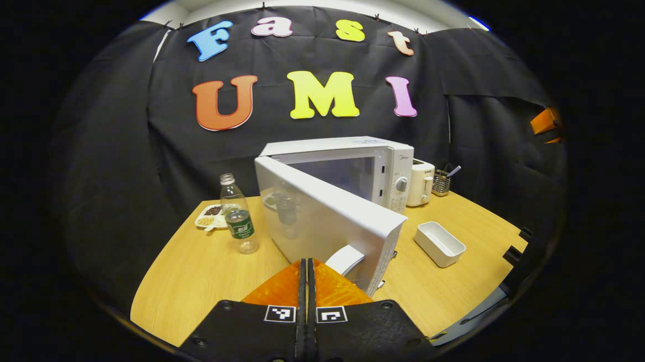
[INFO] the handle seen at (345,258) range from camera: 13.1 cm.
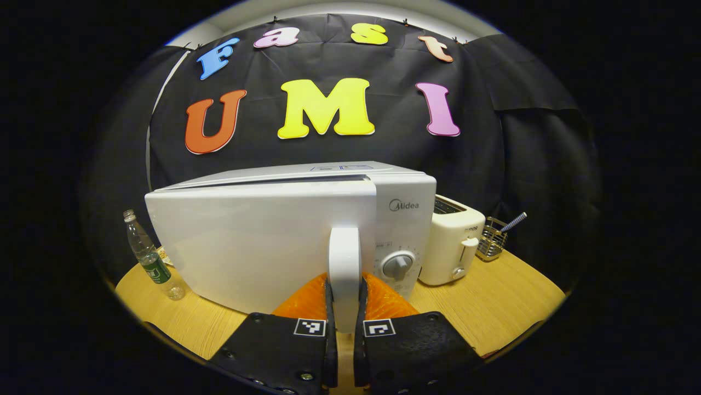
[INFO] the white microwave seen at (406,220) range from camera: 16.2 cm.
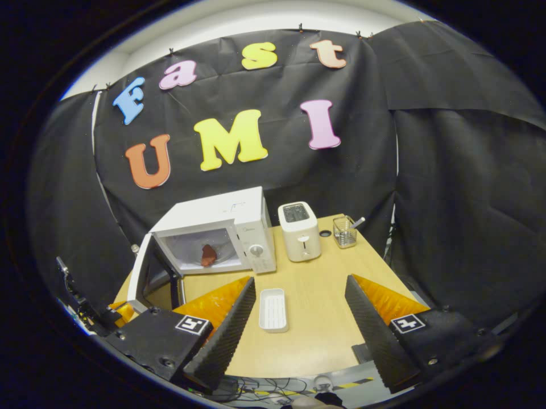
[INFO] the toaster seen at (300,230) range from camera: 59.0 cm.
